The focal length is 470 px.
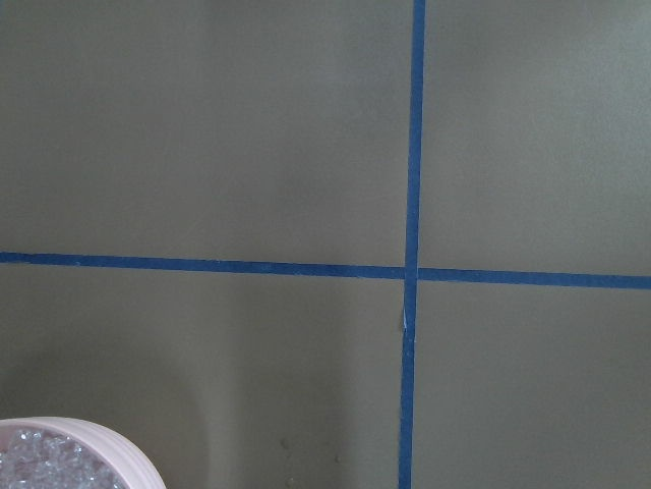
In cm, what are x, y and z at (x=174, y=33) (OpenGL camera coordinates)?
(-13.8, 19.0, -42.7)

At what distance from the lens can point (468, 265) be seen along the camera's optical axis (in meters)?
0.38

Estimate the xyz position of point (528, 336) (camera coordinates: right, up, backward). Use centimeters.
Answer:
(15.9, -7.4, -37.1)

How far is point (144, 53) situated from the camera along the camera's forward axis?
42.8cm

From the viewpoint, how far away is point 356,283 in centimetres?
38.9

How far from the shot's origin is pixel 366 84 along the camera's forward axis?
0.40 metres

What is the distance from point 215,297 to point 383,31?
0.27 m

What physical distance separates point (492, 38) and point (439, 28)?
45 millimetres

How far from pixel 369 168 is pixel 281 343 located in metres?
0.16

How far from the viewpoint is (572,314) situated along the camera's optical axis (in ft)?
1.21

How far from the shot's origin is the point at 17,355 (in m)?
0.41

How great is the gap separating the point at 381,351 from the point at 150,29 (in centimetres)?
35.4

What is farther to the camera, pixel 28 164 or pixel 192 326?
pixel 28 164

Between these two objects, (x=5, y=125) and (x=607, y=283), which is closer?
(x=607, y=283)

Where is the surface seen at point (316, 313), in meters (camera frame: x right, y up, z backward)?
(-0.008, -0.058, -0.390)

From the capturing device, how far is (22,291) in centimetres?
41.9

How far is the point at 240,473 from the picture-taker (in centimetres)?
38.4

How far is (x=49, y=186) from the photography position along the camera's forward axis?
426mm

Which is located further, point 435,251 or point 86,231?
point 86,231

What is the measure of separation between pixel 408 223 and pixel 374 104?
0.348ft

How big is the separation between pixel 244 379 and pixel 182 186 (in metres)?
0.17
